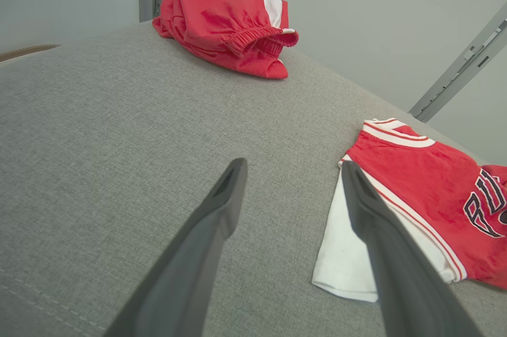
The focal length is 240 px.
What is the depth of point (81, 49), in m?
0.250
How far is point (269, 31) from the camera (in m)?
0.293
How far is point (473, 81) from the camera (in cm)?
71.7
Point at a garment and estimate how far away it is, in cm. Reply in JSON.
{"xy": [234, 31], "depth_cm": 26.3}
